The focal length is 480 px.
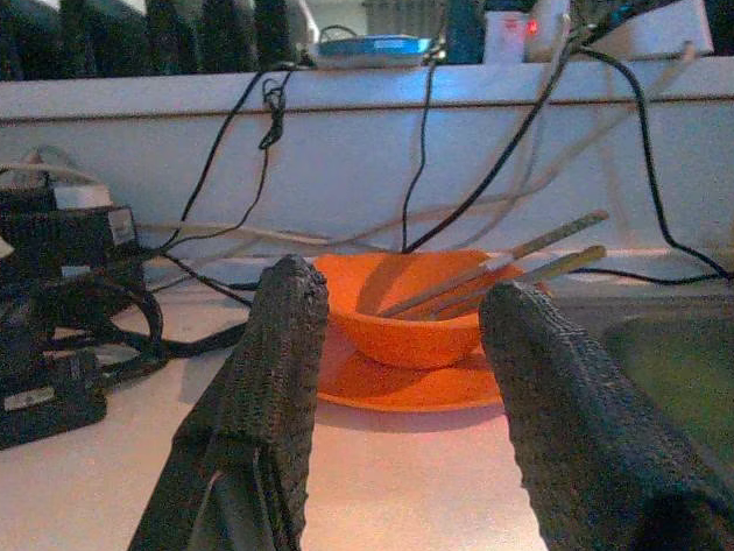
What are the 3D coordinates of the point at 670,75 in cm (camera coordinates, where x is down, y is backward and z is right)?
(-19.4, -45.3, 29.3)

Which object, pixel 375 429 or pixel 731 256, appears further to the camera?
pixel 731 256

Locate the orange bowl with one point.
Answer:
(414, 344)

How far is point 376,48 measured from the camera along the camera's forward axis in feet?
1.37

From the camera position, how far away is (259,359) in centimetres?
7.1

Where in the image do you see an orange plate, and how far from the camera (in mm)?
(388, 387), 313 mm

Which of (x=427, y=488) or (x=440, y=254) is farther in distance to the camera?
(x=440, y=254)

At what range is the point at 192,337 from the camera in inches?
16.32

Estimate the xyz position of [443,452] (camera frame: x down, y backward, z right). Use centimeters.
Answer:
(9.7, -25.5, 4.1)

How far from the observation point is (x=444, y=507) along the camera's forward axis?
21.7 centimetres

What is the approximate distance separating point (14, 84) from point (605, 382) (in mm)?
597

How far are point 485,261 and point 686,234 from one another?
0.903 feet

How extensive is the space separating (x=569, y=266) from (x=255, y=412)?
0.32 metres

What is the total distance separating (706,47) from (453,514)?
0.47 metres

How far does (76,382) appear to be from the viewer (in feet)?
0.97

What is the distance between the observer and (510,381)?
92 mm

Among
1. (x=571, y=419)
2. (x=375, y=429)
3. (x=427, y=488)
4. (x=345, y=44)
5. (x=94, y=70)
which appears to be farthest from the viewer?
(x=94, y=70)

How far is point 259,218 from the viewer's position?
0.51m

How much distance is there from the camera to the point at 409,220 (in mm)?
499
